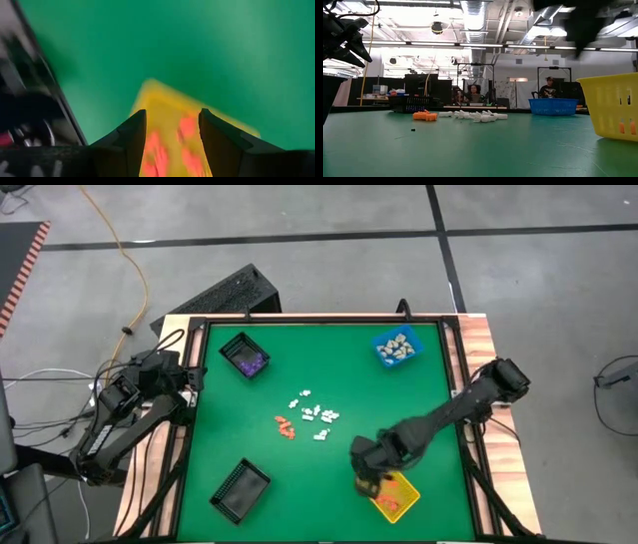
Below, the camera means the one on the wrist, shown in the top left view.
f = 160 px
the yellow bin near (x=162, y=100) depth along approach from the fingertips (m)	0.085
